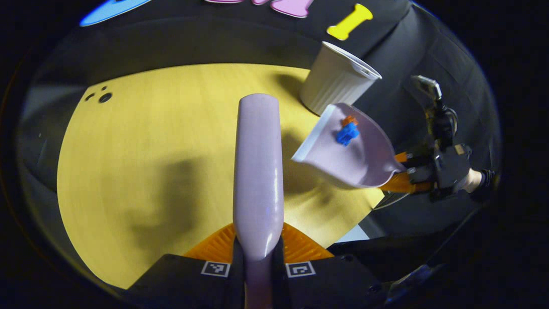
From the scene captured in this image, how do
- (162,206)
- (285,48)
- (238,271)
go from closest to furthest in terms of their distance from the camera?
(238,271), (162,206), (285,48)

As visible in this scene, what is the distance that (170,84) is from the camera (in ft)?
0.886

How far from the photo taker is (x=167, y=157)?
0.665 ft

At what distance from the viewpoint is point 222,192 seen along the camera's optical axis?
0.699 ft

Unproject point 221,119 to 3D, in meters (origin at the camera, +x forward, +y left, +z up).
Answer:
(0.274, 0.096, 0.073)

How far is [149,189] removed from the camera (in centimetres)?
17.0

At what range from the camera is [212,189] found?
0.210m

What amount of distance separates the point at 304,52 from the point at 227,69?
34.2 cm

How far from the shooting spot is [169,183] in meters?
0.188

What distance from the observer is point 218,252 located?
0.273ft

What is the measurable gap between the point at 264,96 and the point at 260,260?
149mm

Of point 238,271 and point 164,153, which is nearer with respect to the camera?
point 238,271

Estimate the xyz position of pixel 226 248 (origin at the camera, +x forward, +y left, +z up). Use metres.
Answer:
(0.090, 0.031, -0.074)

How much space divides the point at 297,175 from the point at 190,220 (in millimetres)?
188

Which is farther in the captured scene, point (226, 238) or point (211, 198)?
point (211, 198)

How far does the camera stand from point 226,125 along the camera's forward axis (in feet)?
0.893

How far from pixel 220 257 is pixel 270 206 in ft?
0.173

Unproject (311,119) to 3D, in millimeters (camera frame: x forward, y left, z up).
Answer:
(373, -90, 95)

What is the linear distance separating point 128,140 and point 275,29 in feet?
1.759

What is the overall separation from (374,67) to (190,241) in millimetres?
820

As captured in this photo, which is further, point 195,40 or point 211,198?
point 195,40

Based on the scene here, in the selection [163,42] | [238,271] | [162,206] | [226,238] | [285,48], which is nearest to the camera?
[238,271]

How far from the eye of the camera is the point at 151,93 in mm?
238
